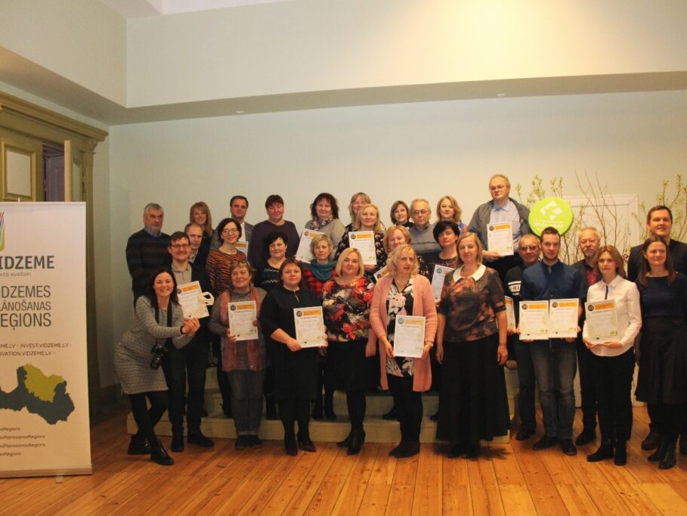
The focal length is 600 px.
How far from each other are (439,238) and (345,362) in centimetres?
124

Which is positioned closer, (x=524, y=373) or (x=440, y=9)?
(x=524, y=373)

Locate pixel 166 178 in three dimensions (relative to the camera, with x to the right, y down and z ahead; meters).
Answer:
(-2.11, -0.94, 7.16)

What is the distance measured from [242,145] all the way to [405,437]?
157 inches

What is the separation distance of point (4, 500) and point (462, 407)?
3.15 metres

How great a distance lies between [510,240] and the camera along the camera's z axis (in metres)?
4.91

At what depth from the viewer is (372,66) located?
590 centimetres

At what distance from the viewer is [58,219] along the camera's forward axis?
4.37 metres

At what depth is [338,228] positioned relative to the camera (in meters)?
5.48

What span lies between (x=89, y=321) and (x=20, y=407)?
7.79ft

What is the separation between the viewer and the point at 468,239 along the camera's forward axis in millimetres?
4353

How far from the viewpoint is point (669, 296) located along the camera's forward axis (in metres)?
4.10

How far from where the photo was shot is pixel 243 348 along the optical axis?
4711 millimetres

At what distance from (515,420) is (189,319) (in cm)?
304

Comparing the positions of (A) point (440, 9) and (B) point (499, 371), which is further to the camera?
(A) point (440, 9)

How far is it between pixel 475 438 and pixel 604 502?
3.30 feet

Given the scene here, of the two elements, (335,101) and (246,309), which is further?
(335,101)

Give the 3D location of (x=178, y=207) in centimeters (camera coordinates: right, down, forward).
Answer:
(-196, -60, 713)

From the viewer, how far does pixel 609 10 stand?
18.5ft

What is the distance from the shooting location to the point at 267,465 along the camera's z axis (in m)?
4.39

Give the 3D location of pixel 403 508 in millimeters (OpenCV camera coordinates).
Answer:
(355, 1486, 3582)
